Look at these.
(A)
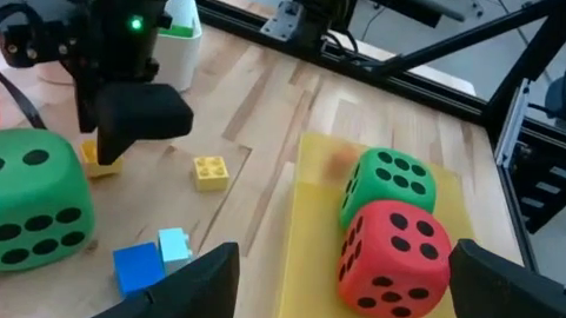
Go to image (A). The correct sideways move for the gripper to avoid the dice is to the left.
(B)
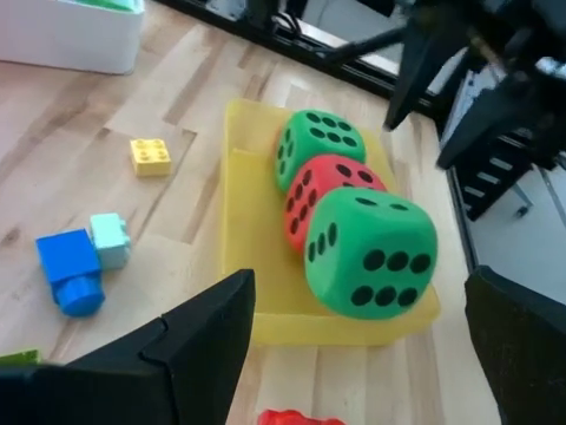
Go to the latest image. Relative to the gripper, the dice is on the right.
